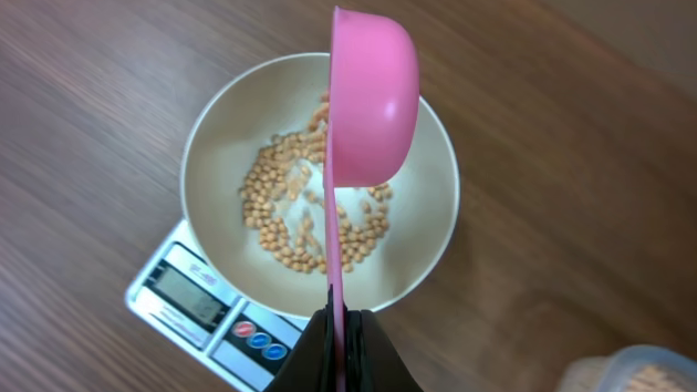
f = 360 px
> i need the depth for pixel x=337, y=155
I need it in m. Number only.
0.121
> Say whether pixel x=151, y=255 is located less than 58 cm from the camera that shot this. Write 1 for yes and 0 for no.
1
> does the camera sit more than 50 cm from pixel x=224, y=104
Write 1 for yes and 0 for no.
0
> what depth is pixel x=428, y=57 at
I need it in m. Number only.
0.364
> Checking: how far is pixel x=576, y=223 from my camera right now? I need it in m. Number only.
0.340
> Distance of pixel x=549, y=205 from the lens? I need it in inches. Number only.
13.4
